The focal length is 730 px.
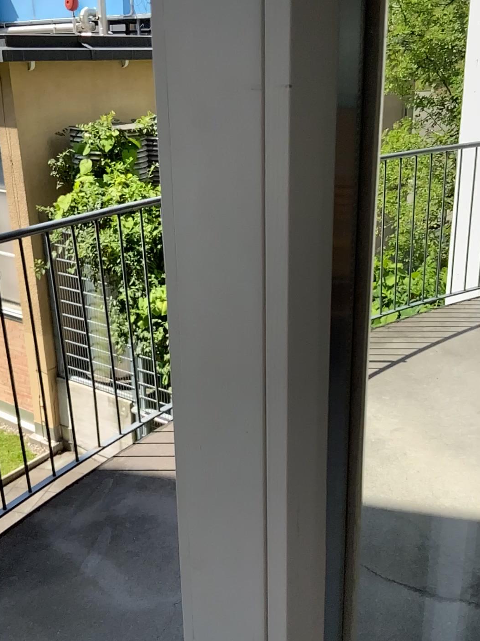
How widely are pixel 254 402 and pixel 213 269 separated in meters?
0.07

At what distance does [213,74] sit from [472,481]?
1.01 m

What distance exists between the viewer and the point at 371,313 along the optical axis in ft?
4.42

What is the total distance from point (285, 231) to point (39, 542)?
7.92ft

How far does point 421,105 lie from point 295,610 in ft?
3.27

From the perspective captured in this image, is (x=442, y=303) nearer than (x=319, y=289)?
No

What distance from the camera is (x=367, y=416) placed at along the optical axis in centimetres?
146

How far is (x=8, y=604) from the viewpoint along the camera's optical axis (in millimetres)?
2209

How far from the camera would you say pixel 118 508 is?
105 inches

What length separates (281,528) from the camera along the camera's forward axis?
1.27ft

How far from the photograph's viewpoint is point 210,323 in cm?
38

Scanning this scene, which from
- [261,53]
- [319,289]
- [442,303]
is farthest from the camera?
[442,303]

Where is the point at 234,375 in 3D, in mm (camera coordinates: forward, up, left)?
(377, -28, 3)

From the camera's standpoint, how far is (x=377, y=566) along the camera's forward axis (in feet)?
5.10

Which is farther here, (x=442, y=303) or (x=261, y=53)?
(x=442, y=303)

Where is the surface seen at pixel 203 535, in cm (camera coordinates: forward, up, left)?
(43, -13, 2)

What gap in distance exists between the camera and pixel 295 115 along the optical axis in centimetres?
32

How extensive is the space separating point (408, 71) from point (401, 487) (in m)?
0.77

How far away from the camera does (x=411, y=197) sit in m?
1.27

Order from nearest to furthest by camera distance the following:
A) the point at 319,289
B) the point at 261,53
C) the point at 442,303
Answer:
the point at 261,53, the point at 319,289, the point at 442,303

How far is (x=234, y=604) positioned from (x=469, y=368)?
2.88 ft

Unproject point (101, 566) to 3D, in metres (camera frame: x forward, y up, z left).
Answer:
(2.36, -0.79, 0.45)
